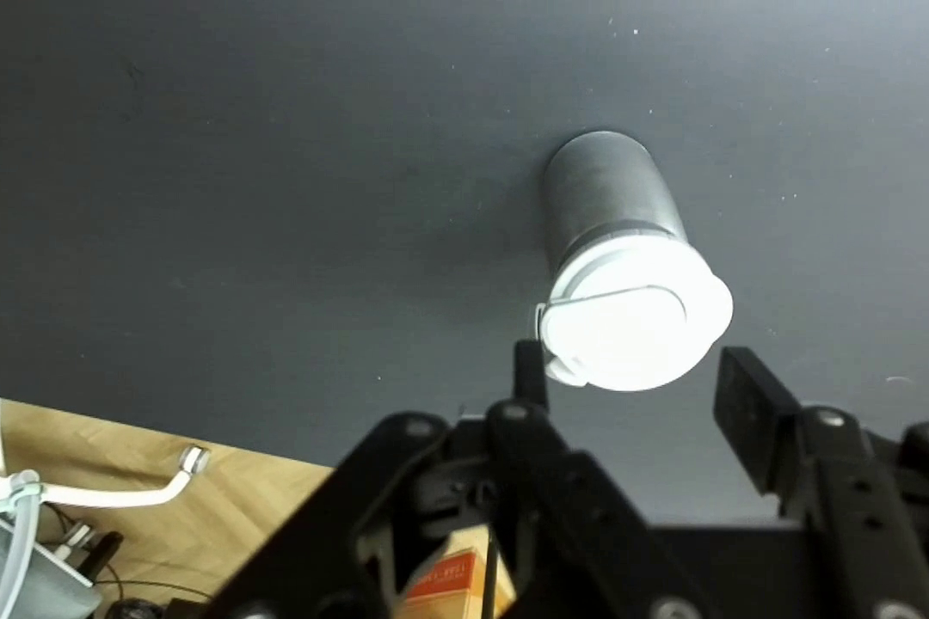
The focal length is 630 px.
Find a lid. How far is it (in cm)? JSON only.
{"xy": [637, 310], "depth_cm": 31.0}
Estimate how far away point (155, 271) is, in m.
0.58
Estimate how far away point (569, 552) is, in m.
0.08
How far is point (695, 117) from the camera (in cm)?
50.0
